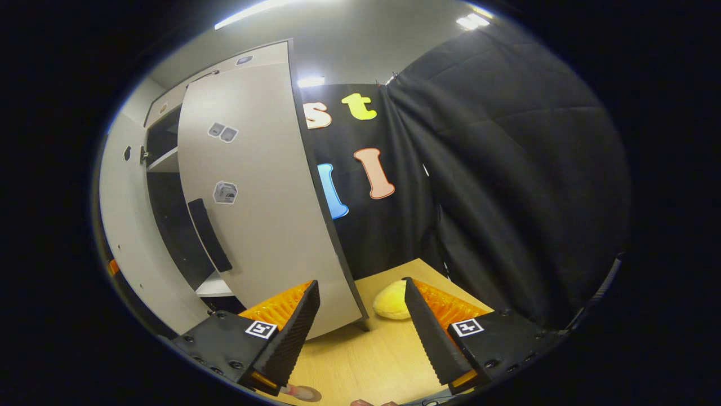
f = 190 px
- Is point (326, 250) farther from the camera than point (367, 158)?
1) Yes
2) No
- 2
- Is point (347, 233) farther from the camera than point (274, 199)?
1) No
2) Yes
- 2
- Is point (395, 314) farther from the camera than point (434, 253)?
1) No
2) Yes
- 1
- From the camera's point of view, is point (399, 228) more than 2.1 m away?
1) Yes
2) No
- 2
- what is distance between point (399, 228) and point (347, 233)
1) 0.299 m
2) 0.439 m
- 1
